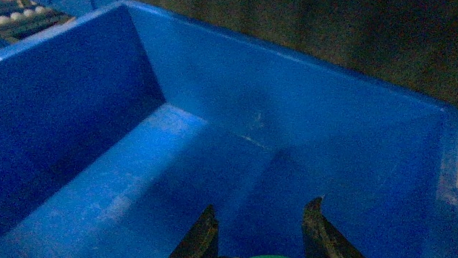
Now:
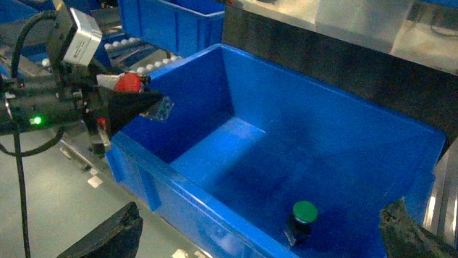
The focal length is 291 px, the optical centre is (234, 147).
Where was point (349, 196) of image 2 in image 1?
[324, 207]
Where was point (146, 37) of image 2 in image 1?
[57, 4]
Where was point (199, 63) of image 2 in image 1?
[87, 30]
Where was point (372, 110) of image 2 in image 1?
[350, 81]
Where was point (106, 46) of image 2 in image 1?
[1, 19]
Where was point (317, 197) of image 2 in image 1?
[279, 213]
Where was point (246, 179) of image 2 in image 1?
[177, 196]
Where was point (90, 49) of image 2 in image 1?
out of view
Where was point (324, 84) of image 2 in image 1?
[275, 46]
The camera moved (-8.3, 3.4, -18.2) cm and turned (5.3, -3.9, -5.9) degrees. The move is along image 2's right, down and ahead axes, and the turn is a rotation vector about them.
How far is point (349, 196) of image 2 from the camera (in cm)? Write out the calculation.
Same point in image 1: (324, 207)
Lens distortion: small
Corrected for the turn = (324, 207) rotated by (-5.3, 3.9, 5.9) degrees = (340, 248)
Shift in y = 248 - 196 = 52 px
Pixels from centre = 248 - 147 = 101 px
Depth = (focal length * move down - pixels from centre * move ahead) / shift = (291 * 3.4 - 101 * (-18.2)) / 52 = (989.4 - (-1838.2)) / 52 = 2827.6 / 52 = 54.4 cm
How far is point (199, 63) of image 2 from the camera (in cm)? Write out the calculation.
Same point in image 1: (87, 30)
Lens distortion: small
Corrected for the turn = (87, 30) rotated by (-5.3, 3.9, 5.9) degrees = (126, 51)
Shift in x = 126 - 199 = -73 px
Pixels from centre = 126 - 234 = -108 px
Depth = (focal length * move right - pixels from centre * move ahead) / shift = (291 * (-8.3) - (-108) * (-18.2)) / (-73) = (-2415.3 - 1965.6) / (-73) = -4380.9 / (-73) = 60.0 cm
